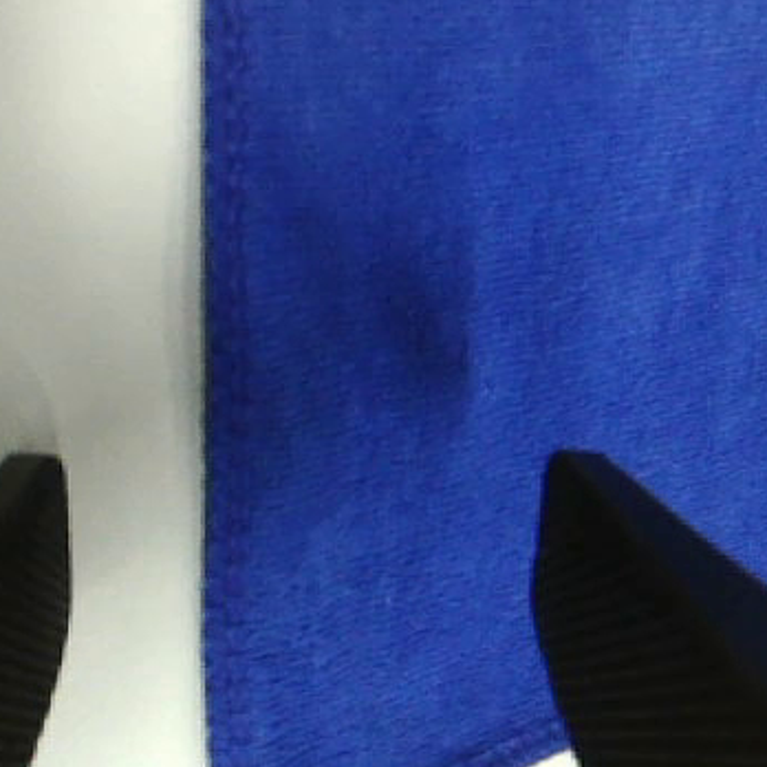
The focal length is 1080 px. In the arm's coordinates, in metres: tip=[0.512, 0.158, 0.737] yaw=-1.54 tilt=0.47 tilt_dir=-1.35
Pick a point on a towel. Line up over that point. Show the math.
Towel: at (589, 98)
Going straight down, the gripper lands at: (241, 475)
Error right in the image ≈ 0.054 m
Error up in the image ≈ 0.043 m
Image right, in the arm's axes = (cos(yaw), sin(yaw)) = (cos(-1.54), sin(-1.54)) = (0.031, -1.000)
Image up, in the arm's axes = (-sin(yaw), cos(yaw)) = (1.000, 0.031)
Move = error right · image right + error up · image up = 0.054 · (0.031, -1.000) + 0.043 · (1.000, 0.031) = (0.045, -0.053) m
New position = tip + move = (0.512, 0.158) + (0.045, -0.053) = (0.557, 0.105) m
Distance to move = √(0.045² + (-0.053)²) = 0.070 m
Already lined up (within 0.02 m)? 0.070 ≥ 0.02, so no
